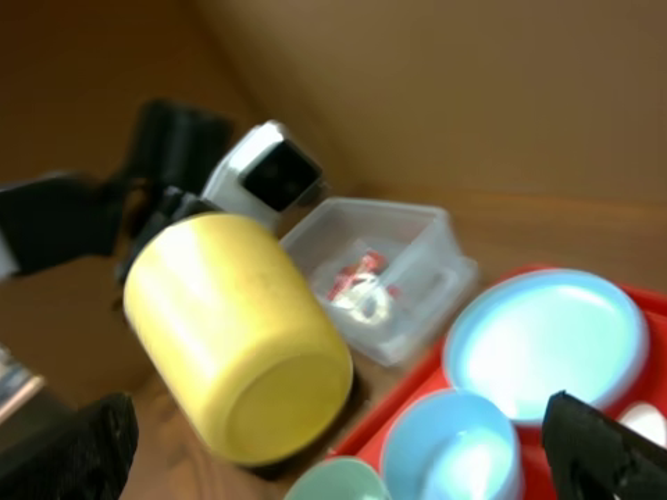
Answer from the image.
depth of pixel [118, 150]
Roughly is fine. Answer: 79 cm
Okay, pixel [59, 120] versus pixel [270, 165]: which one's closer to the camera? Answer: pixel [270, 165]
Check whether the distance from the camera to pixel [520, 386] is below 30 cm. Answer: no
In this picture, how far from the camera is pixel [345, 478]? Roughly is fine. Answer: 42 cm
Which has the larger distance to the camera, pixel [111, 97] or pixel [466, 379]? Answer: pixel [111, 97]
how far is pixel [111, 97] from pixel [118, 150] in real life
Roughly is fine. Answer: 9 cm
